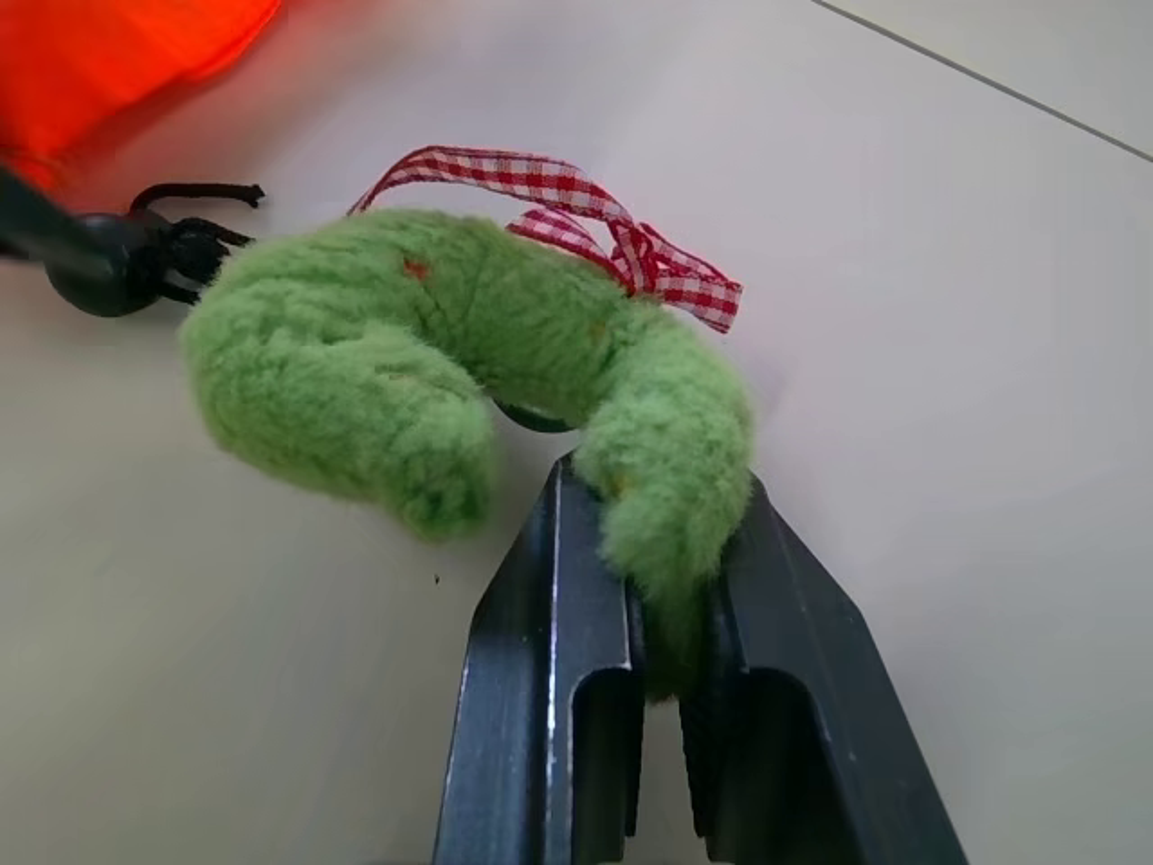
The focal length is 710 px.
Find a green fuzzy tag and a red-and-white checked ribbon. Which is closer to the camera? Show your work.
Green fuzzy tag: at (453, 386), depth ≈ 7.5 cm
Red-and-white checked ribbon: at (635, 254), depth ≈ 9.7 cm
Depths: 7.5 < 9.7
Closer: green fuzzy tag
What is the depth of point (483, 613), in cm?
6.3
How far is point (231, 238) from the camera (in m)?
0.136
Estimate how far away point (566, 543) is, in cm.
6.7
